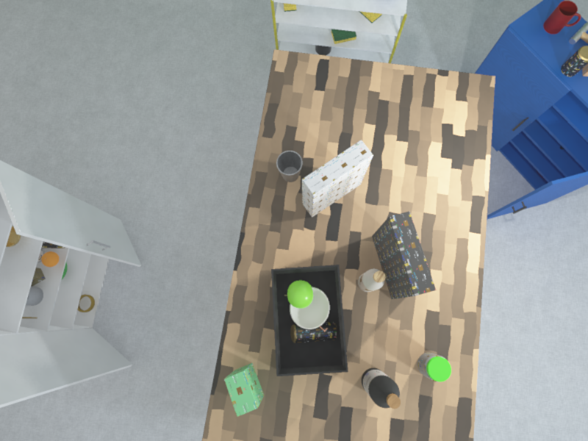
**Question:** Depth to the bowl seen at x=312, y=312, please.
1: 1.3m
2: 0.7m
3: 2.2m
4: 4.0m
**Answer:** 1

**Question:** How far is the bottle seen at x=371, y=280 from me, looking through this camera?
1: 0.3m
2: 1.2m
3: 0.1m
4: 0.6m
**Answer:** 2

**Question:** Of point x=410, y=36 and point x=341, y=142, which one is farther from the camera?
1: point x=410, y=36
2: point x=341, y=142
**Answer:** 1

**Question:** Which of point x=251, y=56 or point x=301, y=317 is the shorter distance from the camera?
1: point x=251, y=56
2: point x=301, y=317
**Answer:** 2

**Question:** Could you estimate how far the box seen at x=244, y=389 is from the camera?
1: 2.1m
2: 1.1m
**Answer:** 2

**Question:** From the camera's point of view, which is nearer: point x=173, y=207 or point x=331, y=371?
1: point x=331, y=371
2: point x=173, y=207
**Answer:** 1

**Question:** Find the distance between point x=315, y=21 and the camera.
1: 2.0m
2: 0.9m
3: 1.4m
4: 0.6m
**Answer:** 1

